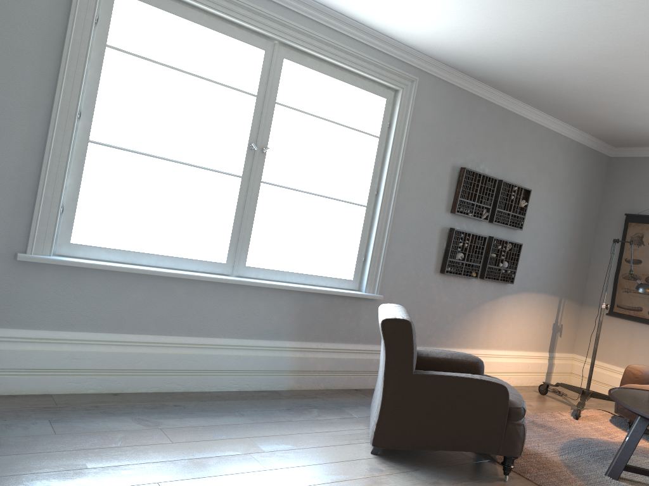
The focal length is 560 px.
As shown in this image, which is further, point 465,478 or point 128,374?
point 128,374

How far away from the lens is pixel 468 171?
4965 millimetres

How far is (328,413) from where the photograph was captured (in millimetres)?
3762

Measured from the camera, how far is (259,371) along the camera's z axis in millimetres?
3979

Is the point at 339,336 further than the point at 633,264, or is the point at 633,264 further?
the point at 633,264

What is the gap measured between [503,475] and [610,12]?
2.74 meters

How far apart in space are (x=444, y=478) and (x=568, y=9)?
2770 mm

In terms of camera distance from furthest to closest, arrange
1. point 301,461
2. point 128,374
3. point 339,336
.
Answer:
1. point 339,336
2. point 128,374
3. point 301,461

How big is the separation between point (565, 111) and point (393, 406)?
11.8ft

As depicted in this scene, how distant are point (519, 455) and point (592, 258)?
3975 millimetres

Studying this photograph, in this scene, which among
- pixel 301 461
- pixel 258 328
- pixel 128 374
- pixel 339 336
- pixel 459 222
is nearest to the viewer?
pixel 301 461

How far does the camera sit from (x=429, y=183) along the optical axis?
15.7ft

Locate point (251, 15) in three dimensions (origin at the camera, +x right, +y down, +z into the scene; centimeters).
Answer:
(-47, -146, 366)

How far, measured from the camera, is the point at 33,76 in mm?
2996

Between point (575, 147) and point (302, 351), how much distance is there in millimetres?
3838

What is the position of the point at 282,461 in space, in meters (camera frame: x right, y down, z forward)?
(-0.21, 1.13, 2.85)

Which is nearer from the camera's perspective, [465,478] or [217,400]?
[465,478]

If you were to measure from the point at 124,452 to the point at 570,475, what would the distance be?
257 cm

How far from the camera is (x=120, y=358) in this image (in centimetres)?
339

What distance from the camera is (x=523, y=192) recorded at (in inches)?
217

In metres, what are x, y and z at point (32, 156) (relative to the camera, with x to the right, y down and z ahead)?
(-1.58, -0.45, 3.04)

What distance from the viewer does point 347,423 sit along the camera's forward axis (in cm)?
363

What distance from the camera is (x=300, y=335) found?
4.20 m
